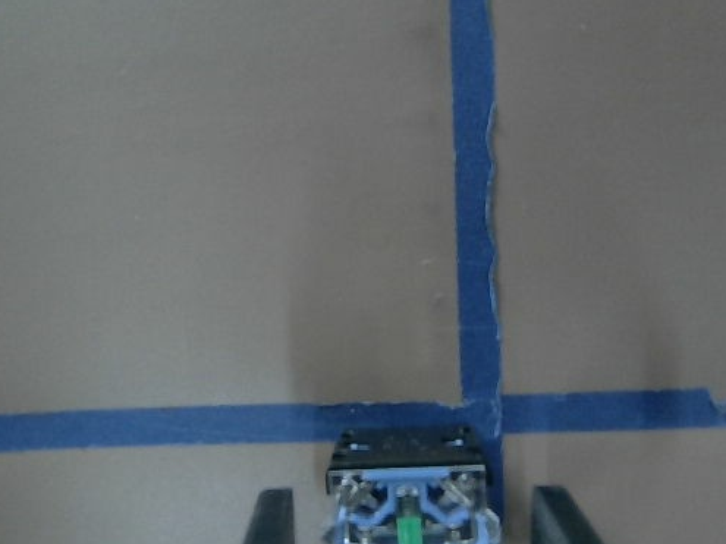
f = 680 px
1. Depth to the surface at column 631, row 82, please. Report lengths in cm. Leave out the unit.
15.7
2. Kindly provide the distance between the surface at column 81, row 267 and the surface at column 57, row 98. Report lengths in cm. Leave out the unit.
4.1
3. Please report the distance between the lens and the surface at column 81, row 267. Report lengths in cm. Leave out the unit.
16.9
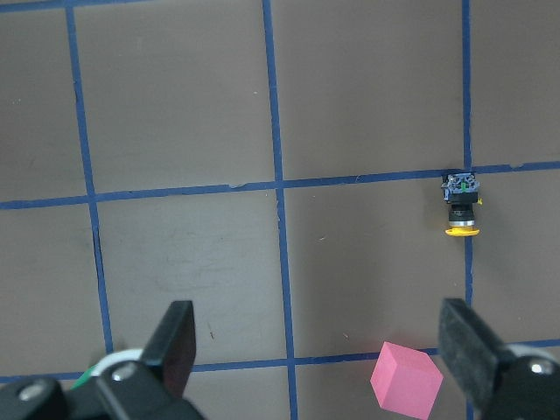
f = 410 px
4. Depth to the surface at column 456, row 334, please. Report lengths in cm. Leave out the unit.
12.9
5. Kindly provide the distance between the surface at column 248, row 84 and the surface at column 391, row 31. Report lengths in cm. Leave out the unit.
18.3
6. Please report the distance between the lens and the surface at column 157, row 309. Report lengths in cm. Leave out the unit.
53.6
